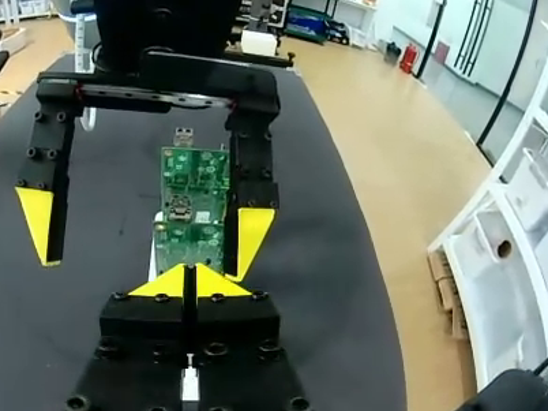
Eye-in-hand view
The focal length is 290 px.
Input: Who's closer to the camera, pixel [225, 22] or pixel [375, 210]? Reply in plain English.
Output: Of pixel [375, 210] and pixel [225, 22], the one nearer the lens is pixel [225, 22].
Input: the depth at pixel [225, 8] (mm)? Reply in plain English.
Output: Pixel [225, 8] sits 102mm from the camera.
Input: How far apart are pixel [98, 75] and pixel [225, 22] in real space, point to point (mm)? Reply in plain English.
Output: The 3D distance between pixel [98, 75] and pixel [225, 22] comes to 73mm.
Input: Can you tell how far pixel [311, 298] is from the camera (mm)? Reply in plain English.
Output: In this image, the depth of pixel [311, 298] is roughly 328mm.
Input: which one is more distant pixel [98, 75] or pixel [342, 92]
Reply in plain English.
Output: In terms of distance to the camera, between pixel [98, 75] and pixel [342, 92] the larger belongs to pixel [342, 92].
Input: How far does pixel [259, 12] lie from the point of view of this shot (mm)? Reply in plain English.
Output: Pixel [259, 12] sits 2083mm from the camera.
